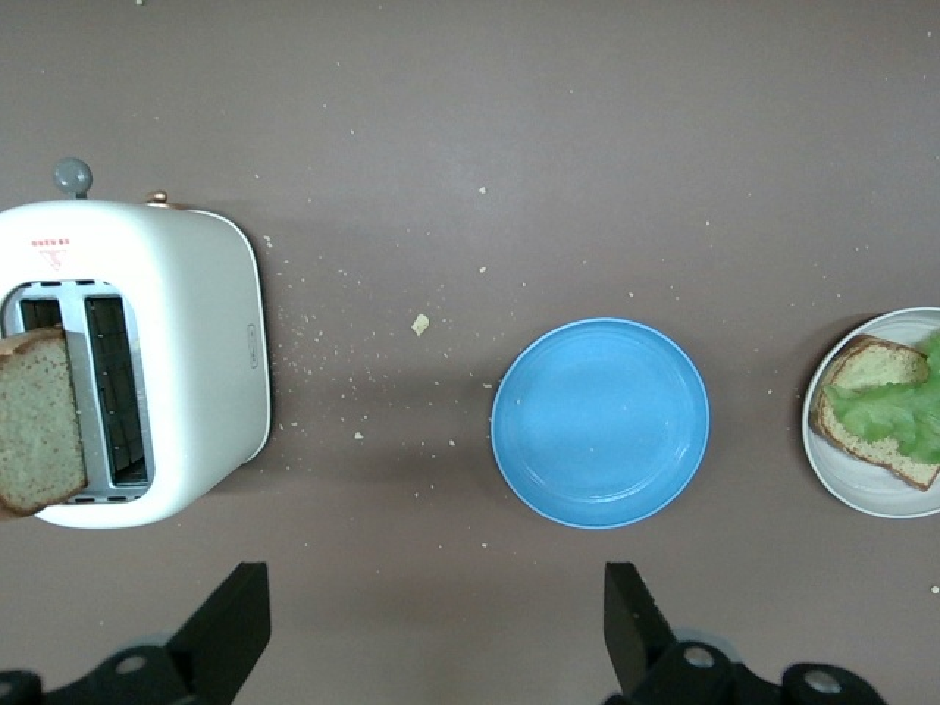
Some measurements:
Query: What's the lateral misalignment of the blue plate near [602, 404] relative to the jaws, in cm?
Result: Right: 12.9 centimetres
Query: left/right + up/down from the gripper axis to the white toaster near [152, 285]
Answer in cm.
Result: Left: 19.6 centimetres; up: 9.1 centimetres
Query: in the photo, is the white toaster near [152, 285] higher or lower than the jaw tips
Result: Higher
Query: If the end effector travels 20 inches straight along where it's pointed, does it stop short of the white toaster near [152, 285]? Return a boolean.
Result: False
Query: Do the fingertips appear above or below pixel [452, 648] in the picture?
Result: Above
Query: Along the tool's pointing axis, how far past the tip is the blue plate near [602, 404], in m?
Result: 0.367 metres
